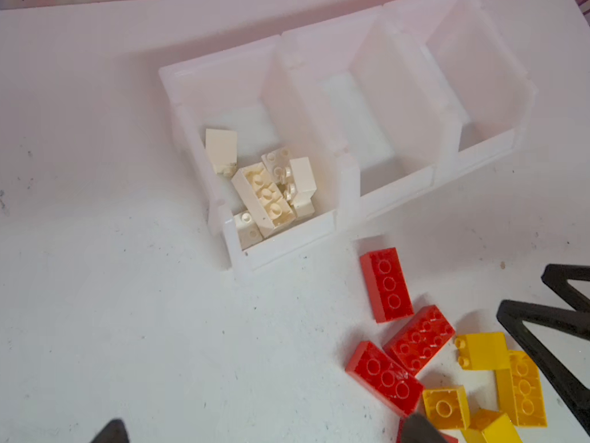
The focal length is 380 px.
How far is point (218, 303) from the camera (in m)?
0.361
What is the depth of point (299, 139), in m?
0.380
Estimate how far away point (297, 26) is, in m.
0.474
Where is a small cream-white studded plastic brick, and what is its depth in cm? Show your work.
Location: (220, 141)
Edges: (221, 129), (221, 174)
Size in pixels = 174 - 129 = 45 px
True size ~ 4.4 cm
Distance from the camera = focal length * true size / size in pixels = 380 * 4.4 / 45 = 37.2 cm
